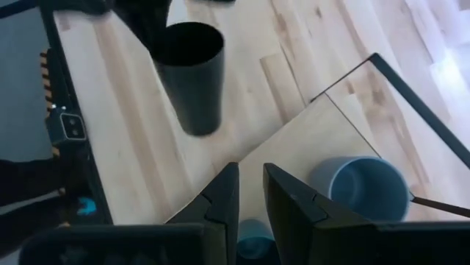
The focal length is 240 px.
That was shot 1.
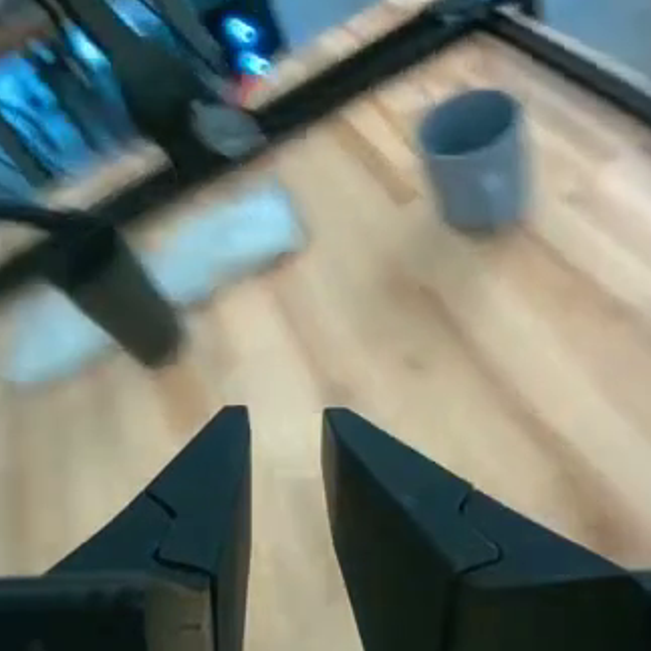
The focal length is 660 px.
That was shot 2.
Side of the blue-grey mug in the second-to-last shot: right.
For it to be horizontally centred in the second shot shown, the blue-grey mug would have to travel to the left.
